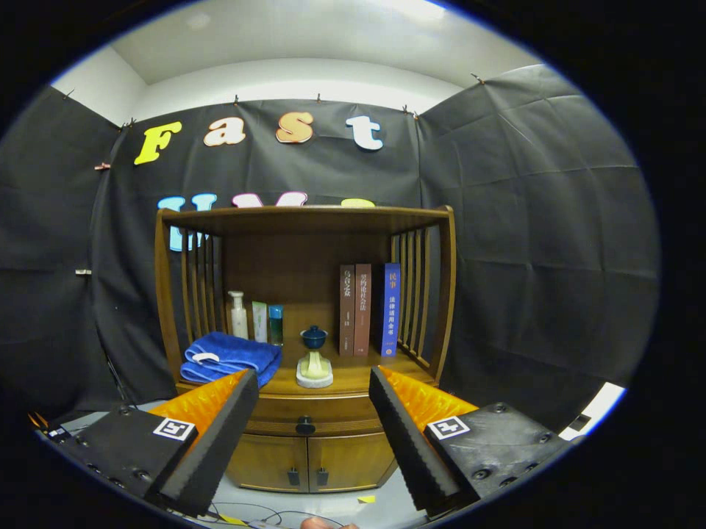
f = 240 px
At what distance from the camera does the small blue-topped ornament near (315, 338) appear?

60 cm

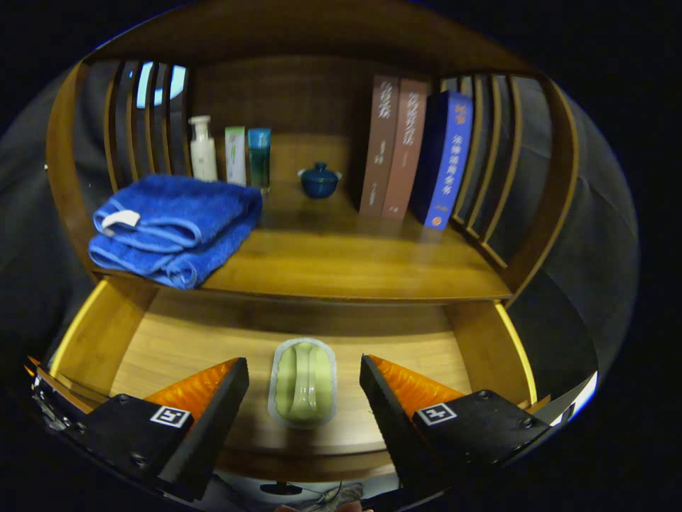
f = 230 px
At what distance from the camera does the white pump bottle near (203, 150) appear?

30 cm

